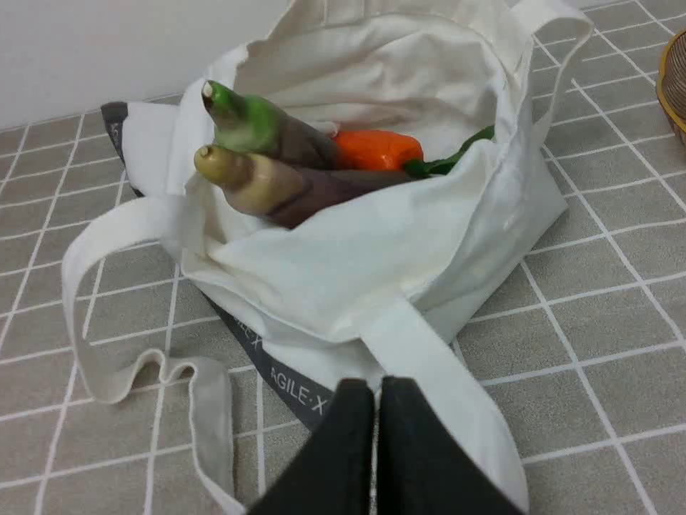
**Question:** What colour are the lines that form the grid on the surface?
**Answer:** White

**Question:** What is the distance between the camera and the point at 585,453? Round it.
**Answer:** From the lens, the point at 585,453 is about 25 cm away.

**Question:** At what distance from the camera does the point at 146,235 appear? Round it.
**Answer:** The camera sees the point at 146,235 at a depth of 25 cm.

**Question:** Need depth of the short orange vegetable at pixel 378,148 from the camera. Round it.
**Answer:** From the viewpoint of this photo, the short orange vegetable at pixel 378,148 is 37 cm away.

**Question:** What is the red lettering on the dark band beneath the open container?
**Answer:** The lettering on the dark band is not red; it is white or light grey.

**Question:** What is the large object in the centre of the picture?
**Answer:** A fabric tote bag

**Question:** Which is nearer to the camera, would you say: the point at 265,182 or the point at 73,54?
**Answer:** When the point at 265,182 and the point at 73,54 are compared by distance to the camera, the closer is the point at 265,182.

